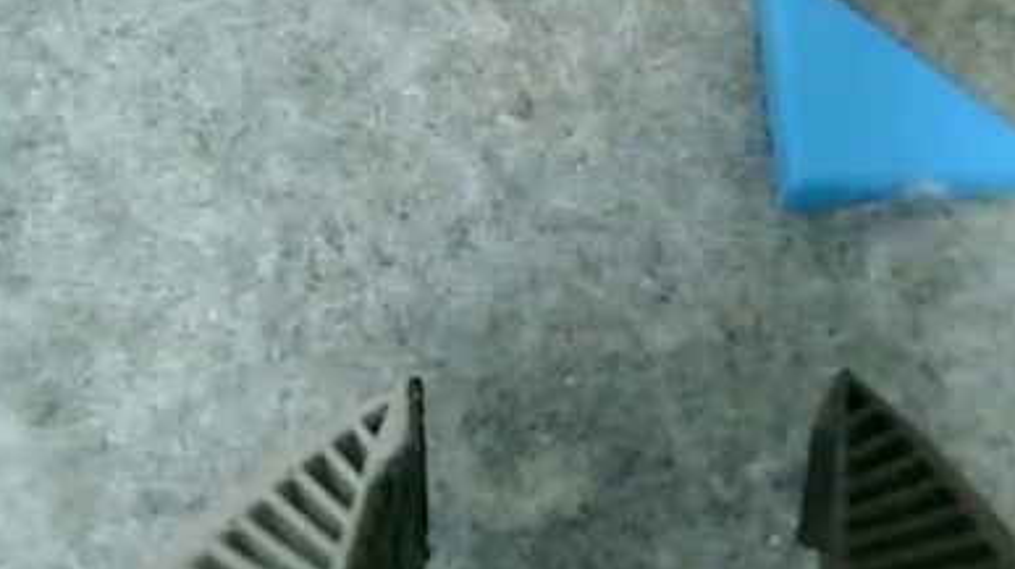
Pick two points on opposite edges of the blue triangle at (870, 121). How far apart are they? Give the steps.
Real span ≈ 2.3 cm
Edge pixels: (808, 208), (917, 57)
Span in the image = √((917 − 808)² + (208 − 57)²) = 186 px
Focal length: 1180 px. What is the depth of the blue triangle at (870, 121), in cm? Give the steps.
Distance from the camera = focal length × real span / span in the image = 1180 × 2.3 / 186 = 14.6 cm
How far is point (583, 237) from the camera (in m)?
0.15
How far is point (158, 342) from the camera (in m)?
0.15
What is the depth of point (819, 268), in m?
0.15
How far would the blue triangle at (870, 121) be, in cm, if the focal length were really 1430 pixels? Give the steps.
Distance from the camera = focal length × real span / span in the image = 1430 × 2.3 / 186 = 17.7 cm
